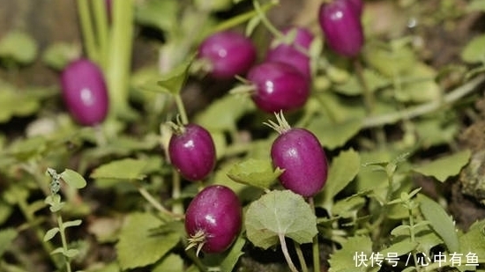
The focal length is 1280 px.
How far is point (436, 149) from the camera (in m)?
0.281
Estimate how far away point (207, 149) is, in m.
0.239
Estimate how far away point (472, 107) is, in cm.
27.5
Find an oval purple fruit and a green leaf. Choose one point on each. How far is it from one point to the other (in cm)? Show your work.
Oval purple fruit: at (300, 161), depth ≈ 22.7 cm
Green leaf: at (279, 219), depth ≈ 22.3 cm
Offset across the image ≈ 1.1 cm
Depth offset = 22.7 - 22.3 = 0.4 cm
Distance = √(offset across the image² + depth offset²) = √(1.1² + 0.4²) = 1.2 cm
